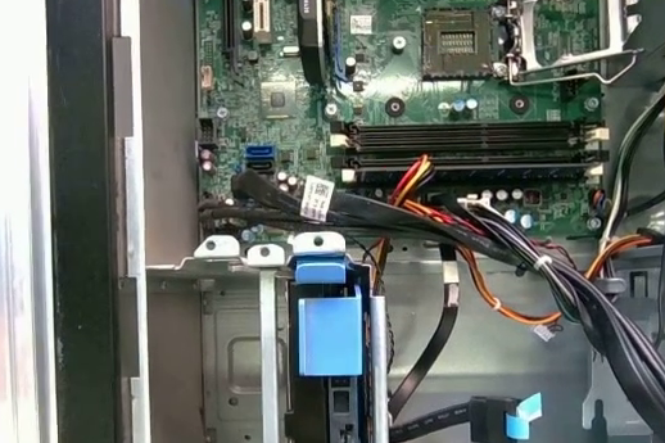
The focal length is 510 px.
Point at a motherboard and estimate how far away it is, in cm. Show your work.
Location: (338, 82)
Edge pixels: (199, 109), (602, 109)
Apparent span = 602 - 199 = 403 px
Real span ~ 24.3 cm
Distance from the camera = focal length * real span / apparent span = 510 * 24.3 / 403 = 30.8 cm
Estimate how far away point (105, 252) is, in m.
0.155
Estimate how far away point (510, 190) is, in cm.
30.3
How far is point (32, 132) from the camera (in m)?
0.329
